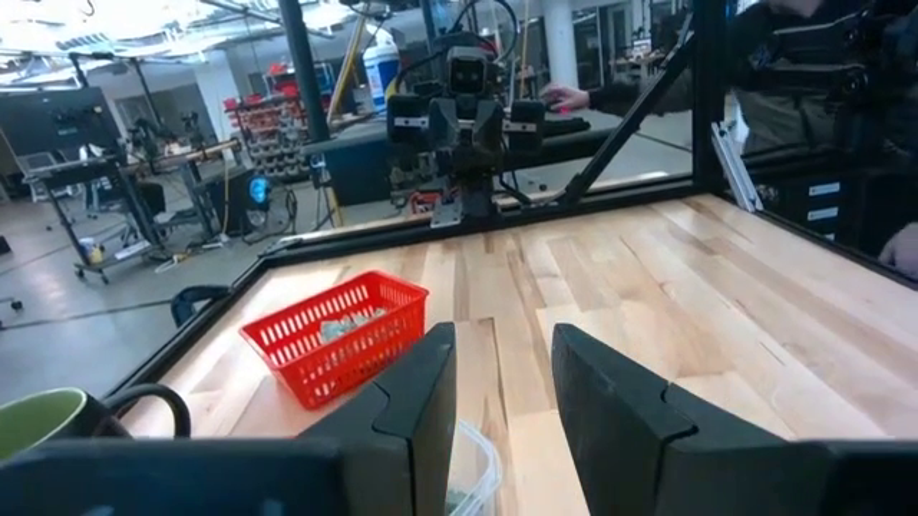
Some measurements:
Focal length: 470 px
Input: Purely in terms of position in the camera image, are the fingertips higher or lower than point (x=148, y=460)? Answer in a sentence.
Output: In the camera image, the fingertips appear higher than point (x=148, y=460).
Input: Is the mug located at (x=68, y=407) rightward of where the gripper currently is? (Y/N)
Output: N
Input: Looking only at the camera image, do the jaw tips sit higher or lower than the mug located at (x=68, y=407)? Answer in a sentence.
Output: The jaw tips are higher in the camera image.
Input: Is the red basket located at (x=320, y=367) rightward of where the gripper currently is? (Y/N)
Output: N
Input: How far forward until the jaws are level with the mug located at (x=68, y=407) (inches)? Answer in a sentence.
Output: Only counting the approach direction, the mug located at (x=68, y=407) is forward of the fingertip plane by 4.9 inches.
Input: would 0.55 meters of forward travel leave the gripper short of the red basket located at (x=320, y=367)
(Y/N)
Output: N
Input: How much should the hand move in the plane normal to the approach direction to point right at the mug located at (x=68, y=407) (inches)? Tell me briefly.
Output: Move the gripper 9.4 inches left and 4.5 inches down.
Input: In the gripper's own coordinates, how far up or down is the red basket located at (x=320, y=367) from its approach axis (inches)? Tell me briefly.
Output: Shift 6.0 inches down.
